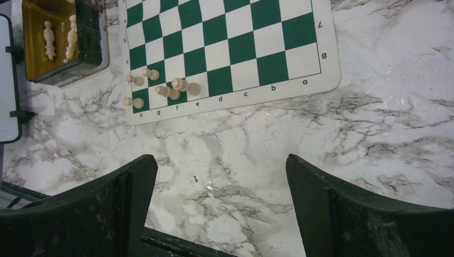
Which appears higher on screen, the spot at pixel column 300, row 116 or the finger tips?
The spot at pixel column 300, row 116.
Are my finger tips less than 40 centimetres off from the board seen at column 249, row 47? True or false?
True.
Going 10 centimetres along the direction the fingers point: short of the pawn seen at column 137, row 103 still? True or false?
True.
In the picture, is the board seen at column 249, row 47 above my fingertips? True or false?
True.
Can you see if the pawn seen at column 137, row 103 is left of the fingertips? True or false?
True.
